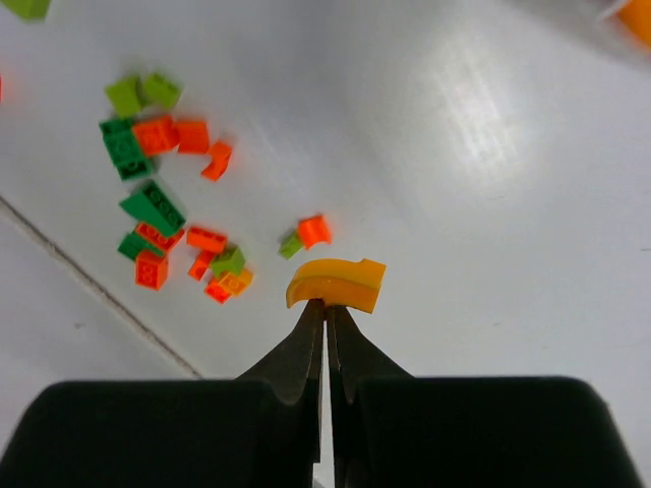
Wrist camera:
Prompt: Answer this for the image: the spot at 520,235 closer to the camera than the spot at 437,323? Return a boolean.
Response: True

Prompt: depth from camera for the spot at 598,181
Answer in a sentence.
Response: The spot at 598,181 lies at roughly 20.5 cm from the camera.

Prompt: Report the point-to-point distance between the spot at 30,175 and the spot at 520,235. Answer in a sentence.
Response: As the crow flies, the spot at 30,175 to the spot at 520,235 is 29.8 cm.

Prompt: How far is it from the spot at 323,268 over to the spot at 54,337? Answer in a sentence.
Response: The estimated distance from the spot at 54,337 to the spot at 323,268 is 30.0 cm.

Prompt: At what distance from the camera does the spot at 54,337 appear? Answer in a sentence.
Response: The camera is separated from the spot at 54,337 by 32.1 cm.

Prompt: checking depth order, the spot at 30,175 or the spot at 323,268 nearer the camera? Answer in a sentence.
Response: Looking at the spot at 30,175 and the spot at 323,268, what sits nearer the lens is the spot at 323,268.

